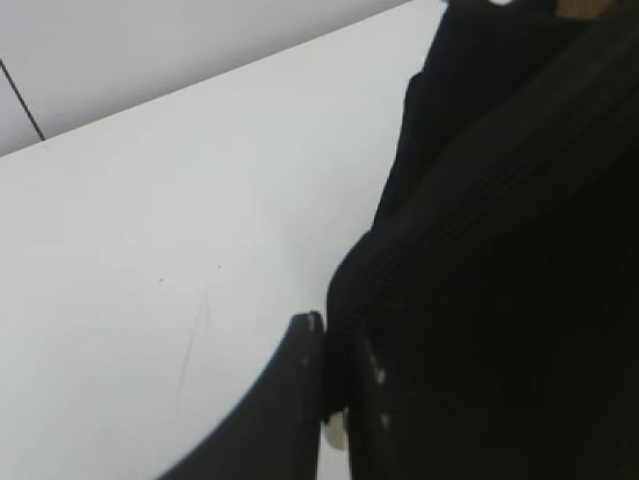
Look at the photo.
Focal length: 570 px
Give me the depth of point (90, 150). ~504 millimetres
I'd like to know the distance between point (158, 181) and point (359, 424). ~417 millimetres
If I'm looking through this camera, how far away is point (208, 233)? ~433 millimetres
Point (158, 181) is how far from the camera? ~470 millimetres
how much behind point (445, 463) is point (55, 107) ~438 millimetres
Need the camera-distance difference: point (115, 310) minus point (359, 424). ~311 millimetres
